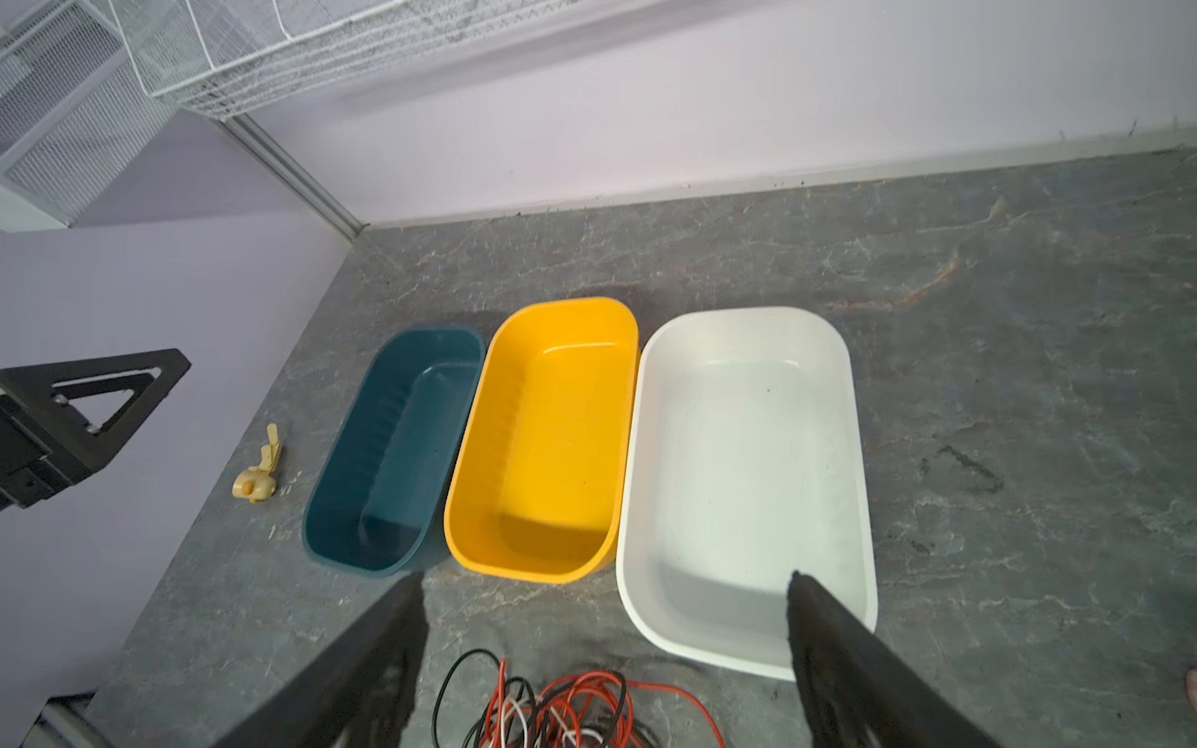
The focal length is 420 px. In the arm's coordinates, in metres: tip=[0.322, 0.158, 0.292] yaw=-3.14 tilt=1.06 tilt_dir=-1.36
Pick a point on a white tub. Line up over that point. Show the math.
White tub: at (745, 505)
Going straight down, the gripper lands at: (727, 623)
Offset right in the picture ≈ 0.027 m
Offset up in the picture ≈ 0.079 m
Picture right, in the arm's axes = (cos(yaw), sin(yaw)) = (cos(-3.14), sin(-3.14)) = (-1.000, -0.002)
Picture up, in the arm's axes = (-sin(yaw), cos(yaw)) = (0.002, -1.000)
Move = offset right × picture right + offset up × picture up = 0.027 × (-1.000, -0.002) + 0.079 × (0.002, -1.000) = (-0.027, -0.079) m
Target = tip + move = (0.322, 0.158) + (-0.027, -0.079) = (0.295, 0.079) m
Distance to move = √((-0.027)² + (-0.079)²) = 0.083 m
Lined up already (within 0.02 m)? 0.083 ≥ 0.02, so no
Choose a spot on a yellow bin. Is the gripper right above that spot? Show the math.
Yellow bin: at (538, 476)
Going straight down, the gripper lands at: (727, 623)
Offset right in the picture ≈ -0.168 m
Offset up in the picture ≈ 0.122 m
Picture right, in the arm's axes = (cos(yaw), sin(yaw)) = (cos(-3.14), sin(-3.14)) = (-1.000, -0.002)
Picture up, in the arm's axes = (-sin(yaw), cos(yaw)) = (0.002, -1.000)
Move = offset right × picture right + offset up × picture up = -0.168 × (-1.000, -0.002) + 0.122 × (0.002, -1.000) = (0.168, -0.122) m
Target = tip + move = (0.322, 0.158) + (0.168, -0.122) = (0.490, 0.036) m
Distance to move = √(0.168² + (-0.122)²) = 0.208 m
Lined up (within 0.02 m)? 0.208 ≥ 0.02, so no
